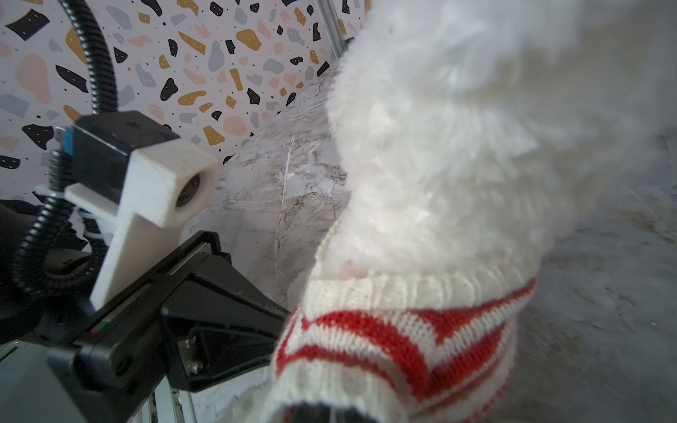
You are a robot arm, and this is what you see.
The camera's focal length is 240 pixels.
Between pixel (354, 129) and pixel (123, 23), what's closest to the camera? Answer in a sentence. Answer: Pretty sure it's pixel (354, 129).
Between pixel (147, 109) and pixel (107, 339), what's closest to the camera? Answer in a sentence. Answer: Pretty sure it's pixel (107, 339).
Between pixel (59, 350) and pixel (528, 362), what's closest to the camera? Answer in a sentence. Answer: Pretty sure it's pixel (59, 350).
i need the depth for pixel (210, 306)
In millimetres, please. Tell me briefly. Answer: Maybe 128 millimeters.
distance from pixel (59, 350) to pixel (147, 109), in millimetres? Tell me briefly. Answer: approx 603 millimeters
